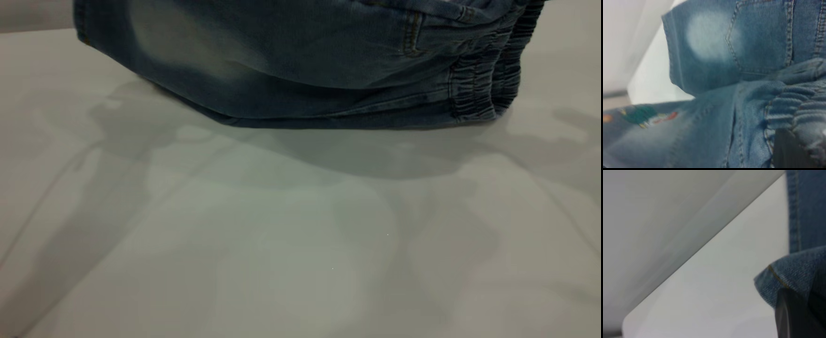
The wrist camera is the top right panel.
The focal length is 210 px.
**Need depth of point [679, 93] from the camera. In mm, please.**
583 millimeters.

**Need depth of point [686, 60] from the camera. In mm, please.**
449 millimeters.

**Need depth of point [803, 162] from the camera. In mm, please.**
88 millimeters.

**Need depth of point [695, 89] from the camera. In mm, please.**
465 millimeters.

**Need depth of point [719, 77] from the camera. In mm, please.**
398 millimeters.

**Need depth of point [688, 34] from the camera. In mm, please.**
413 millimeters.

